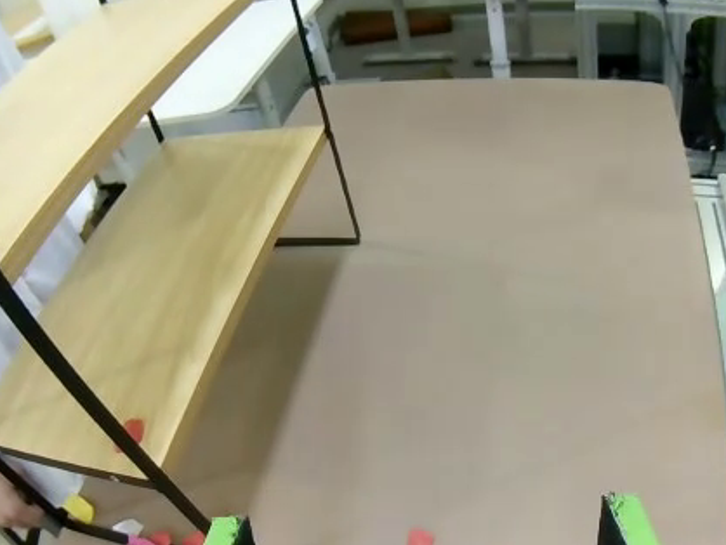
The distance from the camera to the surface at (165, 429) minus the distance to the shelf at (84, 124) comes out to 6 centimetres.
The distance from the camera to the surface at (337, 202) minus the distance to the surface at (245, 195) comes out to 24 centimetres.
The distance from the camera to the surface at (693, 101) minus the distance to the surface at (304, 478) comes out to 158 centimetres.
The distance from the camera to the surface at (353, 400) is 58 centimetres.
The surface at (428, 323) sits 63 centimetres from the camera.
